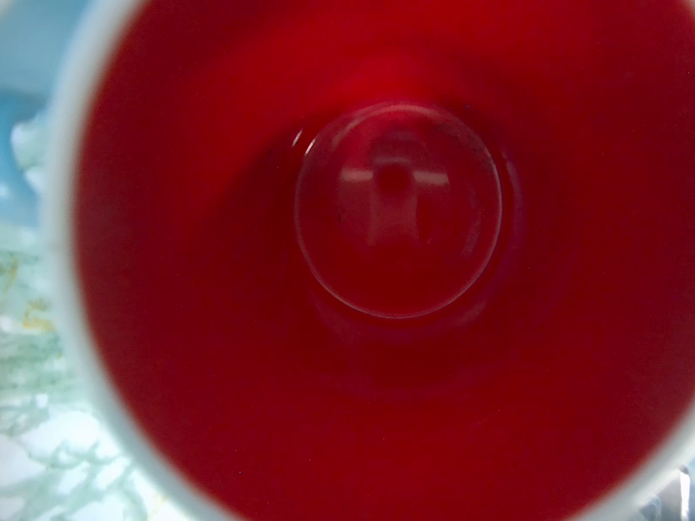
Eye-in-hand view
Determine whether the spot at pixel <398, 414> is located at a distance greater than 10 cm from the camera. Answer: No
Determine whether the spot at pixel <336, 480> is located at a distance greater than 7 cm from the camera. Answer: No
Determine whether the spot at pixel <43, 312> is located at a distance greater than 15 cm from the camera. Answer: Yes
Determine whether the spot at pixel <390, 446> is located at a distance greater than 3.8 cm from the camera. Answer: Yes
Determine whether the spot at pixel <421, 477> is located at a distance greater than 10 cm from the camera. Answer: No
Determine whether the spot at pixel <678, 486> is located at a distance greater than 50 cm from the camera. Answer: No
